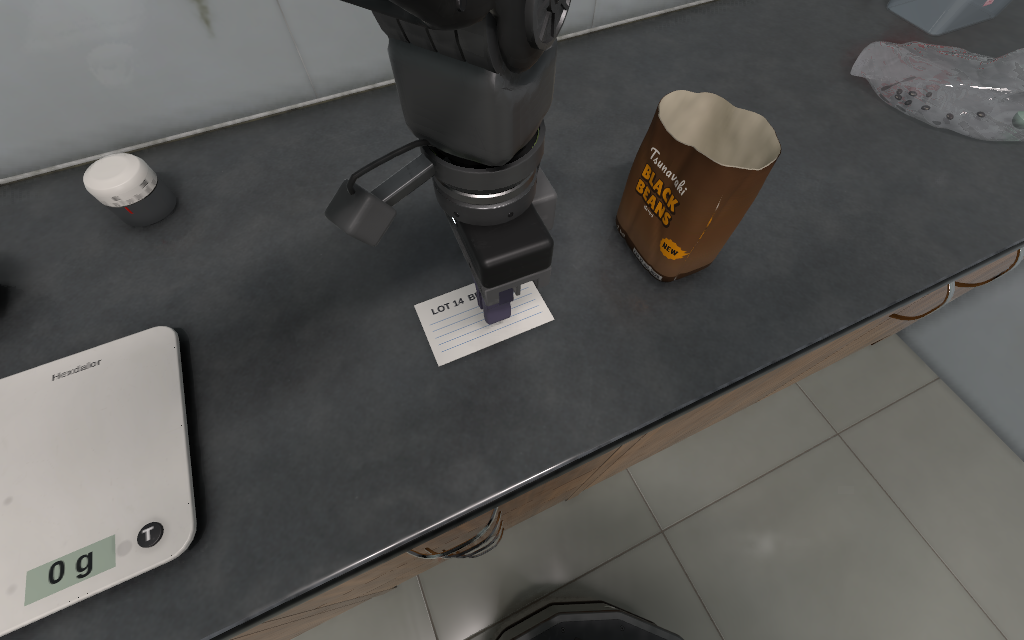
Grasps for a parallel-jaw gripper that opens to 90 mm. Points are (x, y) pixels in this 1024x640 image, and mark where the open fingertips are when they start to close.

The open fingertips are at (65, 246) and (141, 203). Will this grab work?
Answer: No

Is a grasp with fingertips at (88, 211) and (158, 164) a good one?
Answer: Yes

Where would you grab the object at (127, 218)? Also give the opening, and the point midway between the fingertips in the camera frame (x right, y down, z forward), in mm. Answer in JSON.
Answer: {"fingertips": [[95, 211], [165, 171]], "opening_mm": 82, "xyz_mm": [-432, -147, 489]}

